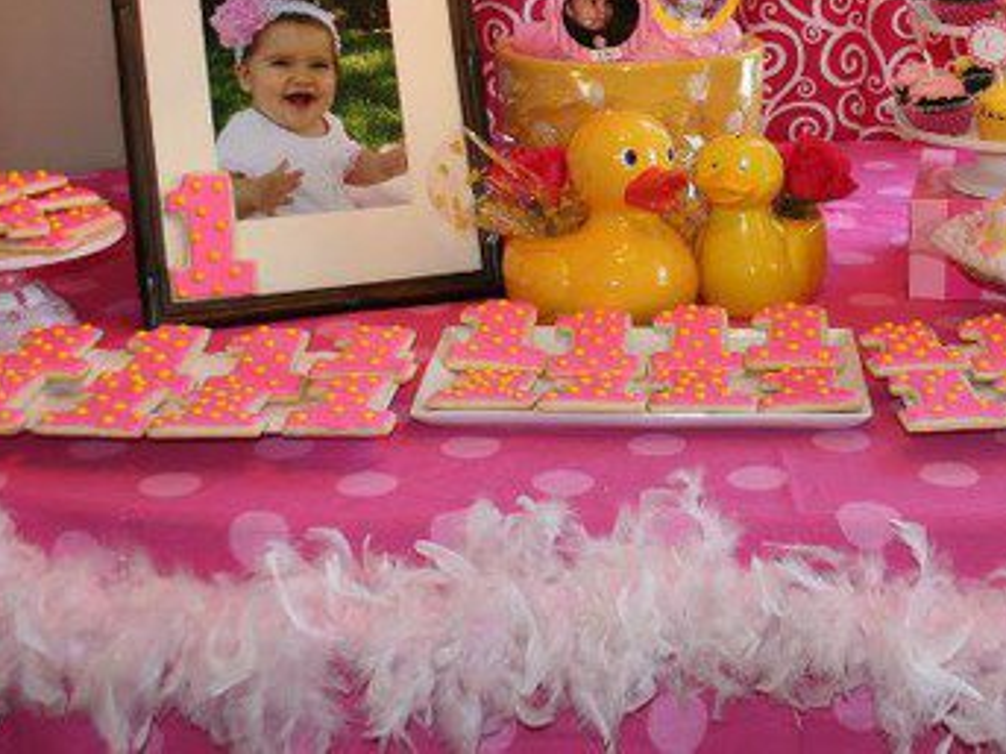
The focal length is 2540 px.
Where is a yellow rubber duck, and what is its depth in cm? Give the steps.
Location: (611, 227)
Edges: (582, 309), (652, 118)
Size in pixels = sqrt((652 - 582)^2 + (309 - 118)^2) = 203 px
Physical size ≈ 19.8 cm
Depth = focal length * physical size / size in pixels = 2540 * 19.8 / 203 = 247.7 cm
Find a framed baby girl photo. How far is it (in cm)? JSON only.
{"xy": [297, 95], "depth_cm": 253.3}
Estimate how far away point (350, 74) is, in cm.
255.8
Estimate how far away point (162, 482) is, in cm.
212.7
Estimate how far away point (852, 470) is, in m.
2.142
